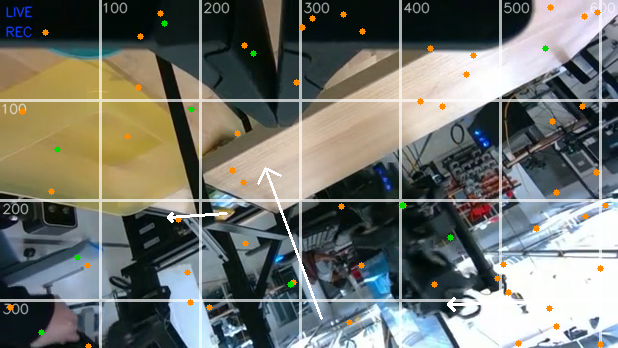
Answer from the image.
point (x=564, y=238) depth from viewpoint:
362 centimetres
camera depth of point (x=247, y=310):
69 centimetres
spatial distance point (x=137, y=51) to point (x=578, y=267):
472 centimetres
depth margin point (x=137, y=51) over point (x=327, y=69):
22 centimetres
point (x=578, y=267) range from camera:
350 centimetres
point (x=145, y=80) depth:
31 centimetres
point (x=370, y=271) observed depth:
143 centimetres
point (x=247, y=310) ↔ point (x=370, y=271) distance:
86 centimetres
